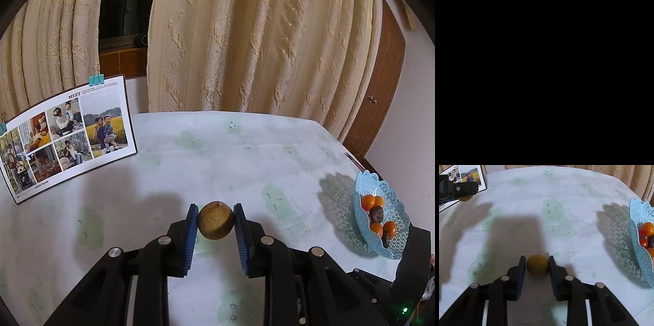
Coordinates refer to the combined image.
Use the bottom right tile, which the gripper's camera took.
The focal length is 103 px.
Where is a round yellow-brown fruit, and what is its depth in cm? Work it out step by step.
Pixel: (538, 265)
Endpoints: (537, 253), (537, 277)
Size in the image = 277 − 253 = 24 px
Real size ≈ 2.7 cm
Distance = focal length × real size ÷ size in the image = 103 × 2.7 ÷ 24 = 11.6 cm
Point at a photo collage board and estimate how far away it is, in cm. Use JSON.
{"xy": [470, 174], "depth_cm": 25.5}
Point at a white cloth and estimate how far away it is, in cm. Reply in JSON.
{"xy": [554, 204], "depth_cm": 20.5}
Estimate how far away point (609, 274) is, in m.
0.103
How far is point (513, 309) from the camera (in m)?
0.091
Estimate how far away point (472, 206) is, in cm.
24.1
